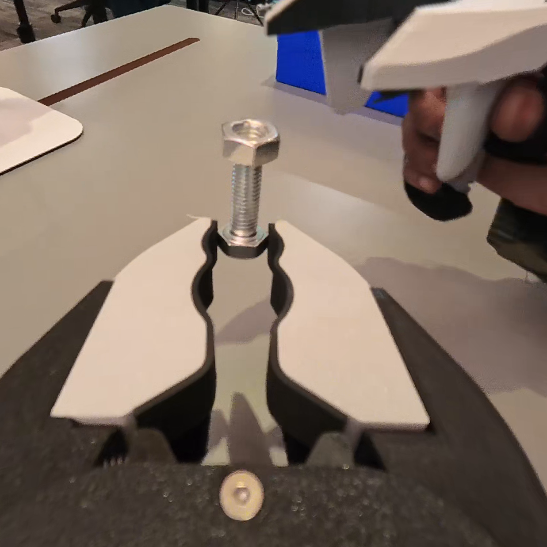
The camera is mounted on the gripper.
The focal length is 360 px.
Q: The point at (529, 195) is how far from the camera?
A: Seen from the camera, the point at (529, 195) lies at a depth of 189 millimeters.
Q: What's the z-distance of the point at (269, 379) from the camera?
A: The point at (269, 379) is at a depth of 81 millimeters.
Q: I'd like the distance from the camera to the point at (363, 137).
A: Looking through the camera, the point at (363, 137) is about 418 millimeters away.
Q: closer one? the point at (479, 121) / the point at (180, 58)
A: Between the point at (479, 121) and the point at (180, 58), the one that comes first in depth is the point at (479, 121).
